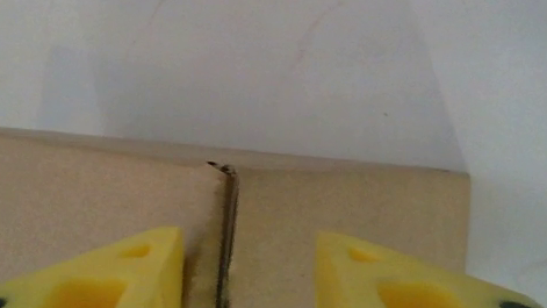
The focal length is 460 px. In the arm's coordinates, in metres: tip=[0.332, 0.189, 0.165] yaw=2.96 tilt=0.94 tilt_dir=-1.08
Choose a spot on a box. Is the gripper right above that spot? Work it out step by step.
Box: at (50, 204)
Where the gripper would land: (251, 251)
Error right in the picture ≈ -0.071 m
Error up in the picture ≈ 0.008 m
Picture right, in the arm's axes = (cos(yaw), sin(yaw)) = (cos(2.96), sin(2.96)) = (-0.984, 0.181)
Picture up, in the arm's axes = (-sin(yaw), cos(yaw)) = (-0.181, -0.984)
Move = error right * picture right + error up * picture up = -0.071 * (-0.984, 0.181) + 0.008 * (-0.181, -0.984) = (0.068, -0.021) m
Target = tip + move = (0.332, 0.189) + (0.068, -0.021) = (0.400, 0.168) m
Distance to move = sqrt(0.068^2 + (-0.021)^2) = 0.071 m
Lined up (within 0.02 m)? 0.071 >= 0.02, so no
